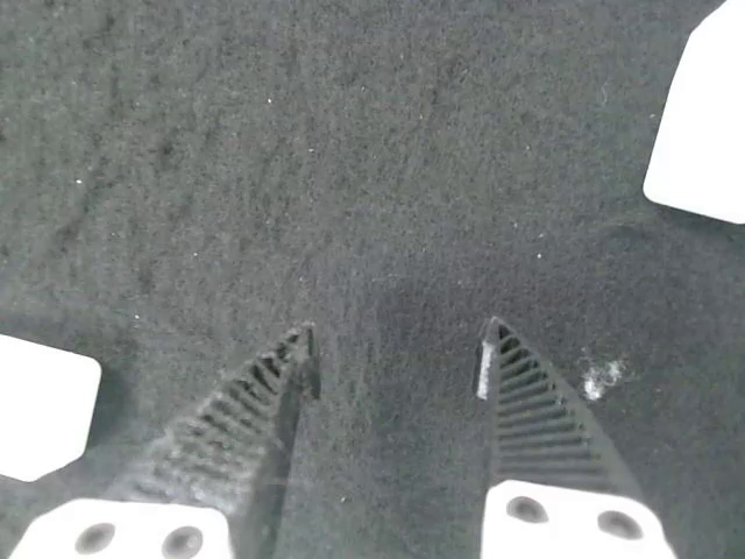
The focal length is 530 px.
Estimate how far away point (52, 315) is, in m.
0.154
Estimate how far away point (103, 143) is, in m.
0.153
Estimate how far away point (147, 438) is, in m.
0.151
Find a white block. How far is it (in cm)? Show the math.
Pixel: (41, 408)
Edge pixels: (51, 347), (51, 472)
Size in pixels = 472 - 347 = 125 px
Real size ≈ 3.5 cm
Depth = focal length * real size / size in pixels = 530 * 3.5 / 125 = 14.8 cm
